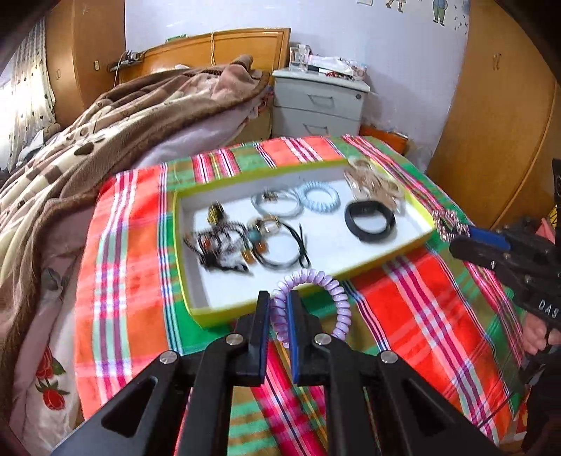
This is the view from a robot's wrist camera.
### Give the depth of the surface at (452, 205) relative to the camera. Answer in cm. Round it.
29

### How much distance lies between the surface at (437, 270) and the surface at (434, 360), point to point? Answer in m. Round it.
0.11

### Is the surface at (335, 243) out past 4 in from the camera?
yes

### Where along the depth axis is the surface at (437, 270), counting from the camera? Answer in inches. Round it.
8

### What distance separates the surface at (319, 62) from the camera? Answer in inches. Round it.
30

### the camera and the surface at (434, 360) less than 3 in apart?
no

